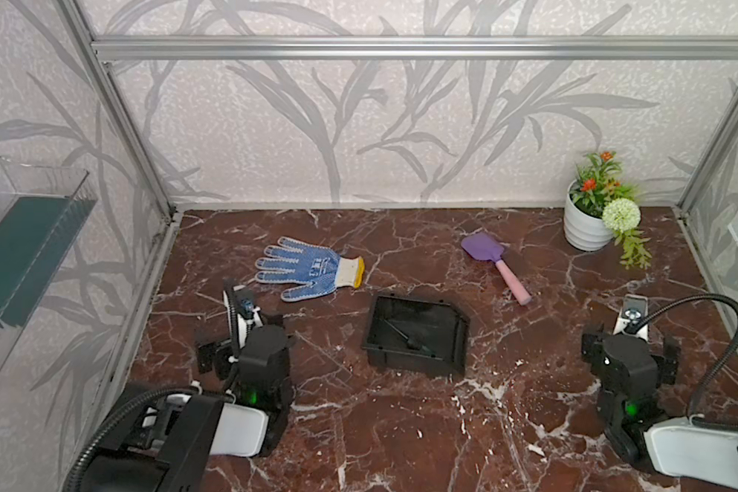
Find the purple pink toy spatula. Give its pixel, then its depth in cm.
(478, 244), 116.9 cm
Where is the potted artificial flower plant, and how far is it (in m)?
(604, 209), 1.038 m
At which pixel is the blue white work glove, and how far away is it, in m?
(313, 271), 1.117 m
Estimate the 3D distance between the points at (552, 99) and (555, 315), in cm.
42.4
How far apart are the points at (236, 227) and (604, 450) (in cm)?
85.2
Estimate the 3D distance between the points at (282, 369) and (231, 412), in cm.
14.6
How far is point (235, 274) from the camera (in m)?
1.120
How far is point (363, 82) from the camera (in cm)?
104.2
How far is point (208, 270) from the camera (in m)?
1.131
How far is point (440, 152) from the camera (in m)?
1.173
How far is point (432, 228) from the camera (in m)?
1.195
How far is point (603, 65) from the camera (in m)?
1.025
